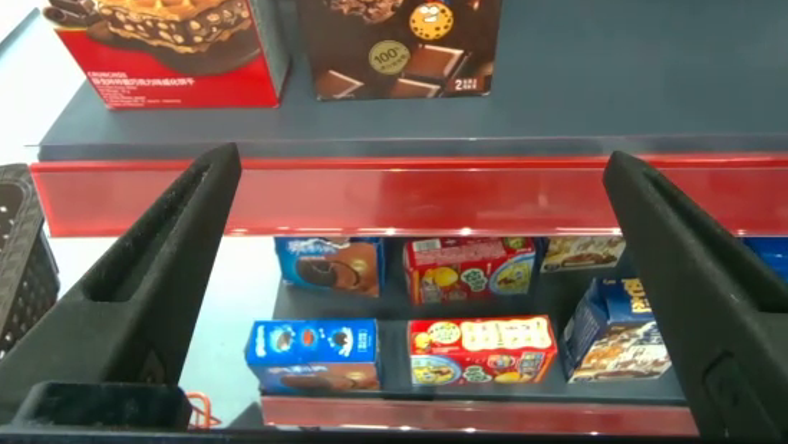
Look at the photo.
**Pick the nearer of the waffle box at (157, 3) and the red wafer box at (475, 349).**
The waffle box.

